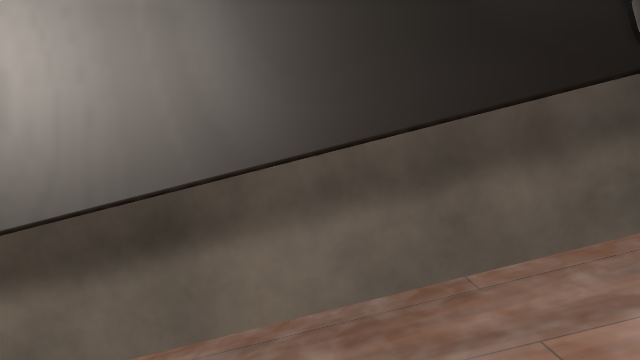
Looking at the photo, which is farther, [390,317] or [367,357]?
[390,317]

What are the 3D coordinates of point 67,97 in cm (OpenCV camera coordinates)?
(-35.4, -11.6, 56.8)

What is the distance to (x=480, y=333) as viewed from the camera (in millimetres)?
347

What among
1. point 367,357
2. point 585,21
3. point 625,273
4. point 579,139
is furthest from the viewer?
point 579,139

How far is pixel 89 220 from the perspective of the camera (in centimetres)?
92.3

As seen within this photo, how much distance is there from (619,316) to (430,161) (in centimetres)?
61.3

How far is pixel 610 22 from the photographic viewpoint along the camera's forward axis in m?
0.562

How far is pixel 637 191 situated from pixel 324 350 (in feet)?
2.962

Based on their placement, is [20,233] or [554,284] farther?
[20,233]

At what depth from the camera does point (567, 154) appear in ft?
2.998

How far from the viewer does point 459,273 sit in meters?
0.933

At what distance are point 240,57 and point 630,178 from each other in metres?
0.902

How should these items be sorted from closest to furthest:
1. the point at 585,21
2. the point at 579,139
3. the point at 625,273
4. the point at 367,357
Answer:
the point at 367,357
the point at 625,273
the point at 585,21
the point at 579,139

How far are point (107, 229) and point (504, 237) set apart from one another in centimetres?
90.7

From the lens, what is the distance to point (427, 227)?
925mm

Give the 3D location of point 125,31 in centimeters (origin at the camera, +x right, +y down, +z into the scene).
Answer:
(-27.0, -20.6, 56.2)

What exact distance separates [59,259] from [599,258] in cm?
102.9

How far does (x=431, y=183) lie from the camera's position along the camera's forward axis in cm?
91.8

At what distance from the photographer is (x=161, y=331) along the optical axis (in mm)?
942

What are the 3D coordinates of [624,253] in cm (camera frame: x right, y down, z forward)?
(32.4, 7.8, 43.1)

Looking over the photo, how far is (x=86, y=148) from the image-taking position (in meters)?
0.573

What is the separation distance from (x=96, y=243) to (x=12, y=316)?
26.4 cm

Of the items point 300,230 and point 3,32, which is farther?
point 300,230
